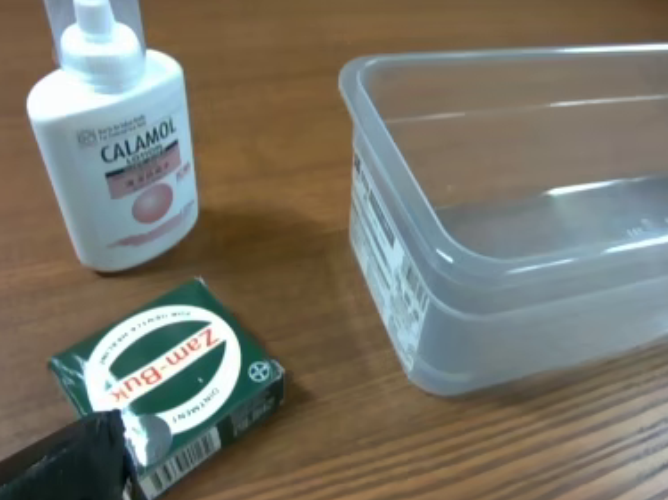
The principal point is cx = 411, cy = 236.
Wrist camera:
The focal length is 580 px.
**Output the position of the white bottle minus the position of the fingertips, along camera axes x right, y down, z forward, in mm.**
(-113, -79, 122)

